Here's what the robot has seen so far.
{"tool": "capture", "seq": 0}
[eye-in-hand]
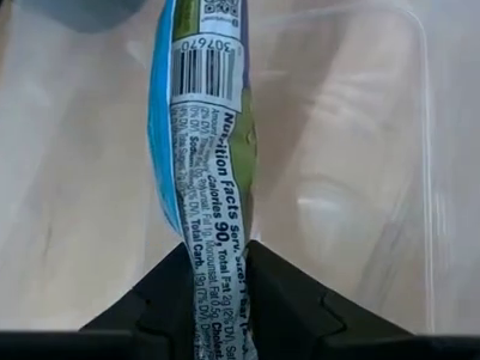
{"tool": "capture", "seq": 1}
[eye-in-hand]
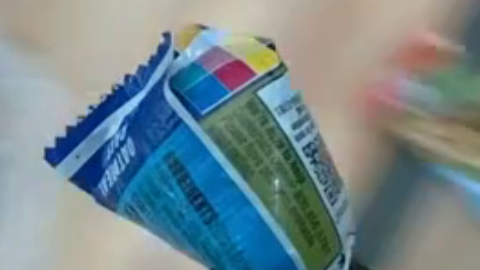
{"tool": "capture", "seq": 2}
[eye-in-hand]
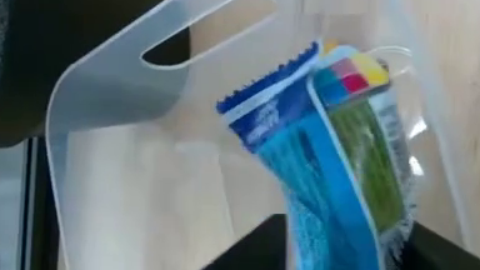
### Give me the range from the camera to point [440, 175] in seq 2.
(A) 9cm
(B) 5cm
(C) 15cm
(C)

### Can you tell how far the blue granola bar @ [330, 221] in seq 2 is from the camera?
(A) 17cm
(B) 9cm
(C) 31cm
(B)

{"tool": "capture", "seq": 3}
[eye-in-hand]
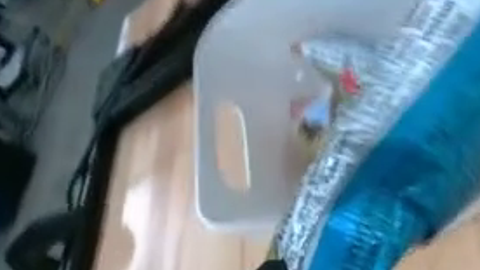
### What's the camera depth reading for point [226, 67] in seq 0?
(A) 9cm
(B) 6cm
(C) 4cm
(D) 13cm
(A)

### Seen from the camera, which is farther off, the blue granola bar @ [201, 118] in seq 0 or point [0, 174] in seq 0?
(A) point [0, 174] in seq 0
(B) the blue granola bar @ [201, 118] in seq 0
(A)

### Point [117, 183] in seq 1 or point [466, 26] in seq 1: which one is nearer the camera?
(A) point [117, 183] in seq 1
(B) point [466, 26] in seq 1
(A)

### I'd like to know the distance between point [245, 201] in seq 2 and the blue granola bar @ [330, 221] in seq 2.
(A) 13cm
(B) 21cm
(A)

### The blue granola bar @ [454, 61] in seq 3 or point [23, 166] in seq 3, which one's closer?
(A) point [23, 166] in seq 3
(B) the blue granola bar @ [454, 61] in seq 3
(B)

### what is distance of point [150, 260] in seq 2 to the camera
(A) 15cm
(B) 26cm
(B)

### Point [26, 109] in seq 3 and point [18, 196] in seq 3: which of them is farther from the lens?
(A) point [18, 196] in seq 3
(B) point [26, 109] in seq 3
(B)

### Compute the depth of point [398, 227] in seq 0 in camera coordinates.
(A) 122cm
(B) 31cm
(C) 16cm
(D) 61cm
(C)

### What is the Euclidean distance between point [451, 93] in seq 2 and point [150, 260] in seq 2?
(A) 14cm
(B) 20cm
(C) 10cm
(B)

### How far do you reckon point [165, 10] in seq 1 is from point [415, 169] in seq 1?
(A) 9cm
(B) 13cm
(B)

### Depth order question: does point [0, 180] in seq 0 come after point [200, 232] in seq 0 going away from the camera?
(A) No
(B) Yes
(B)

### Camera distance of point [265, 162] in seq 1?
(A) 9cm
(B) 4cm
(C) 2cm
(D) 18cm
(A)

